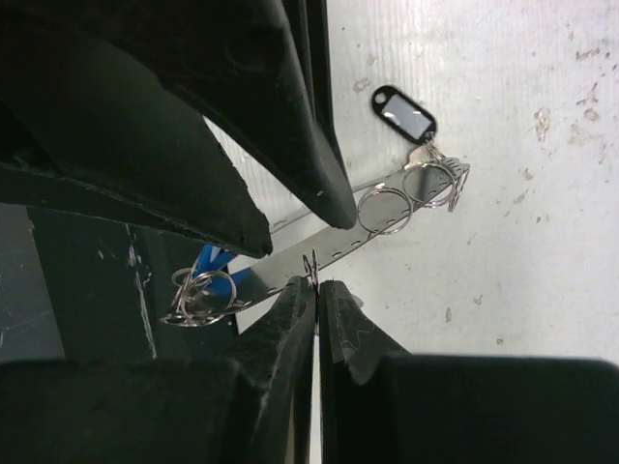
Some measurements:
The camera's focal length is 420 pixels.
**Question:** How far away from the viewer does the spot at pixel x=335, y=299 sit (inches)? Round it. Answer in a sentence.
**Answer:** The spot at pixel x=335, y=299 appears at a camera distance of 4 in.

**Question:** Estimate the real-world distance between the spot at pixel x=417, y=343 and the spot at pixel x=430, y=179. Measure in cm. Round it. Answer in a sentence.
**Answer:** The spot at pixel x=430, y=179 lies at a distance from the spot at pixel x=417, y=343 of about 12 cm.

